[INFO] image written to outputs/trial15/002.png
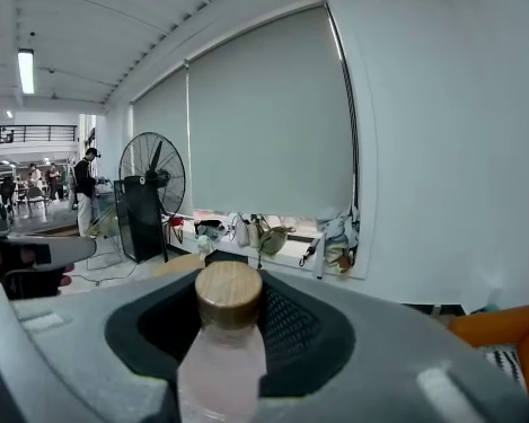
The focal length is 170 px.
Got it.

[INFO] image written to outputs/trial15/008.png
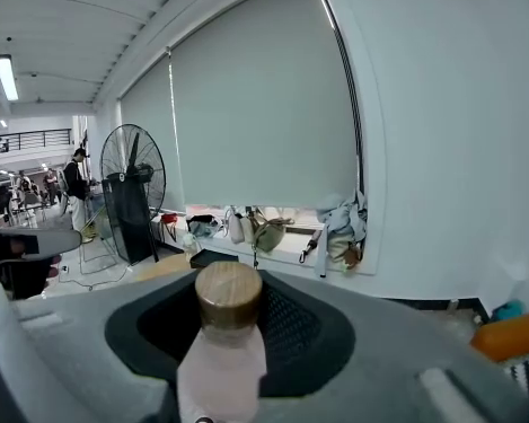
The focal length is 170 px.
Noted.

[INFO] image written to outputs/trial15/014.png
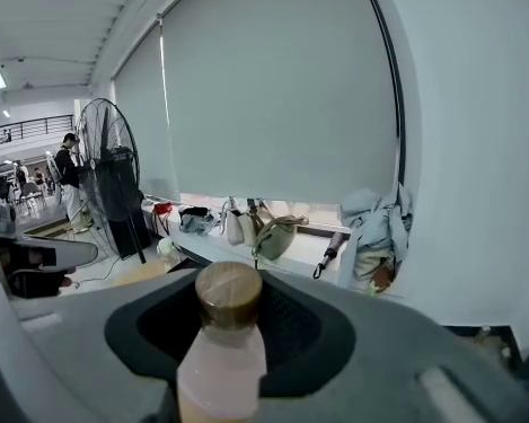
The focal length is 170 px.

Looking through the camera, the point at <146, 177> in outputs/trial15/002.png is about 1.14 metres away.
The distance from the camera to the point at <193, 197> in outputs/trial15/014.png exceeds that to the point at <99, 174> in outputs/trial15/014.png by 0.85 metres.
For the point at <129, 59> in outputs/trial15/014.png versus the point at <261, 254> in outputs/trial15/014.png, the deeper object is the point at <129, 59> in outputs/trial15/014.png.
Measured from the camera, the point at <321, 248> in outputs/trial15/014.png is 1.03 metres away.
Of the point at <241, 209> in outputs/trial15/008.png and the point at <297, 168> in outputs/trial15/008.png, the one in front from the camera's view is the point at <297, 168> in outputs/trial15/008.png.
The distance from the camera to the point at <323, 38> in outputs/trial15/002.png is 1.01 metres.
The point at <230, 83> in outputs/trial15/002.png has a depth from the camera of 1.43 metres.
